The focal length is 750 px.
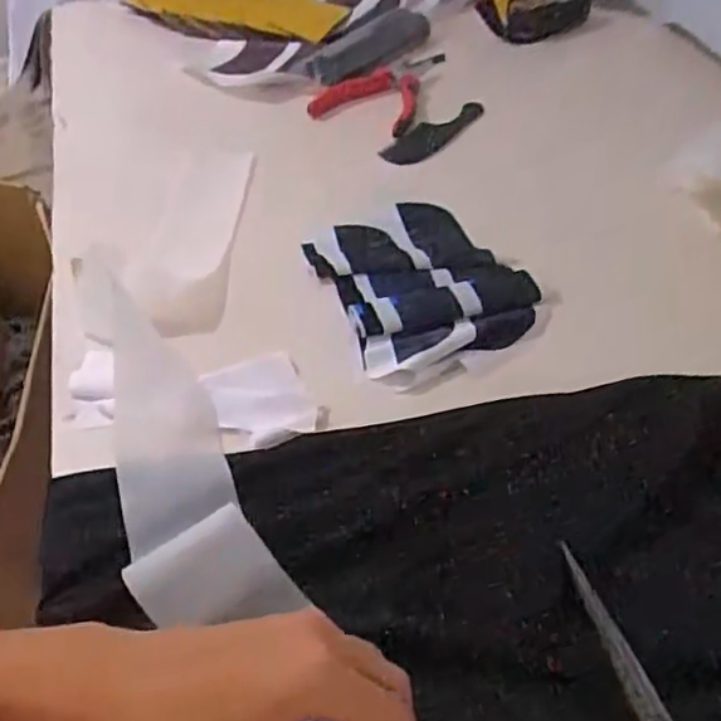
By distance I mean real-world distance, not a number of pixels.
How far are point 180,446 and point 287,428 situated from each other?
2.75 inches

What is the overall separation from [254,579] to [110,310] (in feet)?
0.935

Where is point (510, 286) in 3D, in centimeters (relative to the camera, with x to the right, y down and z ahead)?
(12.0, -6.0, 60.6)

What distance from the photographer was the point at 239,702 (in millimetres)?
275

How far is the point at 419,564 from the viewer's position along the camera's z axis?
421 mm

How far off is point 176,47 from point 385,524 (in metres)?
0.705

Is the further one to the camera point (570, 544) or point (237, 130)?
point (237, 130)

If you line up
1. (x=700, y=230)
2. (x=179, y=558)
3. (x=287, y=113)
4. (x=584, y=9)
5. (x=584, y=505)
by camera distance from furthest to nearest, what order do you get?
(x=584, y=9) → (x=287, y=113) → (x=700, y=230) → (x=584, y=505) → (x=179, y=558)

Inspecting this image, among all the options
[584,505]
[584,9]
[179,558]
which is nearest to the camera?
[179,558]

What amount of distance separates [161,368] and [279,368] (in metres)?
0.086

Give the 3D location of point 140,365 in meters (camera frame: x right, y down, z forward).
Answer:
(-0.159, 0.004, 0.547)

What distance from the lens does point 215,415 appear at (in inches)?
19.79

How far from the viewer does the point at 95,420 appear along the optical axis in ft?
1.650

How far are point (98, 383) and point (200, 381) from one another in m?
0.071

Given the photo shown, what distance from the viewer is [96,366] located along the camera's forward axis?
0.535 m

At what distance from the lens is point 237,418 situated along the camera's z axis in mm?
502

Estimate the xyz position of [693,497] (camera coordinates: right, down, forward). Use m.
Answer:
(0.190, 0.078, 0.425)

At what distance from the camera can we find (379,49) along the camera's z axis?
904mm

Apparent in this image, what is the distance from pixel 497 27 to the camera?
40.93 inches

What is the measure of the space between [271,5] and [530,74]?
36.6 centimetres

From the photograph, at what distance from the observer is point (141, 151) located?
90.4 cm

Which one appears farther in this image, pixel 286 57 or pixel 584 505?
pixel 286 57

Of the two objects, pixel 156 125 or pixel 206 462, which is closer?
pixel 206 462
